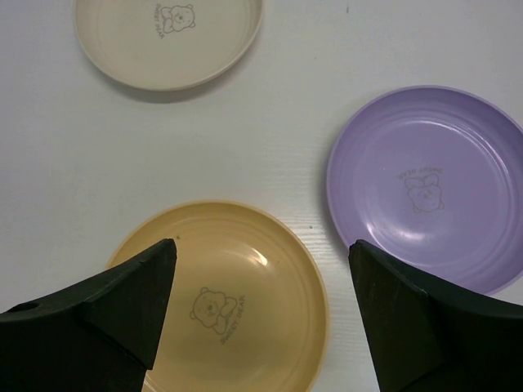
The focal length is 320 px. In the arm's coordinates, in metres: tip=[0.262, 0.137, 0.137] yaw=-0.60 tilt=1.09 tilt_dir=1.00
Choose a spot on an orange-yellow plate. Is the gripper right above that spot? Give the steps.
Orange-yellow plate: pixel (237, 302)
Spot straight below the gripper: (271, 260)
Error right in the picture: about -0.031 m
Error up in the picture: about -0.037 m
Picture right, in the arm's axes = (cos(yaw), sin(yaw)) = (cos(-0.60), sin(-0.60)) = (0.825, -0.565)
Picture up, in the arm's axes = (-sin(yaw), cos(yaw)) = (0.565, 0.825)
Move = error right * picture right + error up * picture up = -0.031 * (0.825, -0.565) + (-0.037) * (0.565, 0.825) = (-0.046, -0.013) m
Target = tip + move = (0.262, 0.137) + (-0.046, -0.013) = (0.216, 0.124) m
Distance to move = sqrt((-0.046)^2 + (-0.013)^2) = 0.048 m
Lined up (within 0.02 m)? 0.048 >= 0.02, so no
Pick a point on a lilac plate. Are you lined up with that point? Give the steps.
Lilac plate: pixel (429, 188)
Spot straight below the gripper: (271, 260)
Error right in the picture: about 0.151 m
Error up in the picture: about 0.066 m
Picture right, in the arm's axes = (cos(yaw), sin(yaw)) = (cos(-0.60), sin(-0.60)) = (0.825, -0.565)
Picture up, in the arm's axes = (-sin(yaw), cos(yaw)) = (0.565, 0.825)
Move = error right * picture right + error up * picture up = 0.151 * (0.825, -0.565) + 0.066 * (0.565, 0.825) = (0.162, -0.031) m
Target = tip + move = (0.262, 0.137) + (0.162, -0.031) = (0.424, 0.106) m
Distance to move = sqrt(0.162^2 + (-0.031)^2) = 0.165 m
Lined up (within 0.02 m)? 0.165 >= 0.02, so no
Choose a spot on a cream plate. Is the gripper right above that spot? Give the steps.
Cream plate: pixel (167, 37)
Spot straight below the gripper: (271, 260)
Error right in the picture: about -0.110 m
Error up in the picture: about 0.239 m
Picture right, in the arm's axes = (cos(yaw), sin(yaw)) = (cos(-0.60), sin(-0.60)) = (0.825, -0.565)
Picture up, in the arm's axes = (-sin(yaw), cos(yaw)) = (0.565, 0.825)
Move = error right * picture right + error up * picture up = -0.110 * (0.825, -0.565) + 0.239 * (0.565, 0.825) = (0.044, 0.259) m
Target = tip + move = (0.262, 0.137) + (0.044, 0.259) = (0.306, 0.396) m
Distance to move = sqrt(0.044^2 + 0.259^2) = 0.263 m
Lined up (within 0.02 m)? 0.263 >= 0.02, so no
